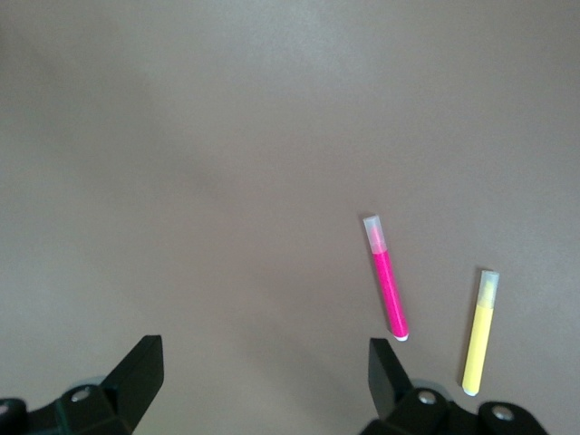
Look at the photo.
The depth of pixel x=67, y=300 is 408 mm.
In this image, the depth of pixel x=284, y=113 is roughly 343 mm.
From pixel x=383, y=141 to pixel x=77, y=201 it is 334 mm.
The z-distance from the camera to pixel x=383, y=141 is 336 mm.
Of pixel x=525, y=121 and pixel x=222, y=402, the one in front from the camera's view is pixel x=525, y=121.
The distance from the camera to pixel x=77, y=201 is 385 mm.
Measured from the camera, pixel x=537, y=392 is 359 mm away.
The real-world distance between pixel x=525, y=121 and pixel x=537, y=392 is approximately 275 mm.
